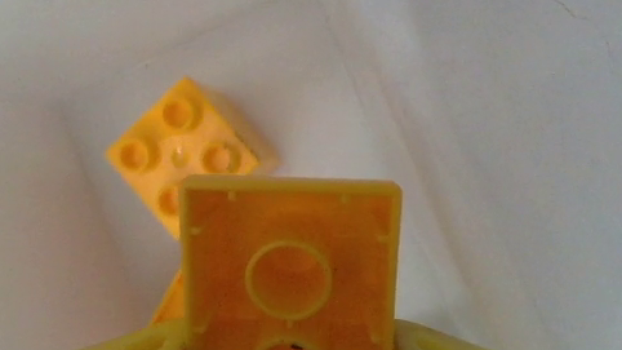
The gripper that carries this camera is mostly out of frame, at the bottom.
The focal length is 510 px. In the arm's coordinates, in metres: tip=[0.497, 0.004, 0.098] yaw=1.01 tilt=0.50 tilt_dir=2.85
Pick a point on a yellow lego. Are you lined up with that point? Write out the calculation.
Yellow lego: at (290, 258)
Where the gripper would land: (291, 344)
Offset right in the image ≈ 0.002 m
Offset up in the image ≈ 0.018 m
Image right, in the arm's axes = (cos(yaw), sin(yaw)) = (cos(1.01), sin(1.01)) = (0.532, 0.847)
Image up, in the arm's axes = (-sin(yaw), cos(yaw)) = (-0.847, 0.532)
Move = offset right × image right + offset up × image up = 0.002 × (0.532, 0.847) + 0.018 × (-0.847, 0.532) = (-0.014, 0.011) m
New position = tip + move = (0.497, 0.004) + (-0.014, 0.011) = (0.483, 0.015) m
Distance to move = √((-0.014)² + 0.011²) = 0.018 m
Lined up (within 0.02 m)? 0.018 < 0.02, so yes
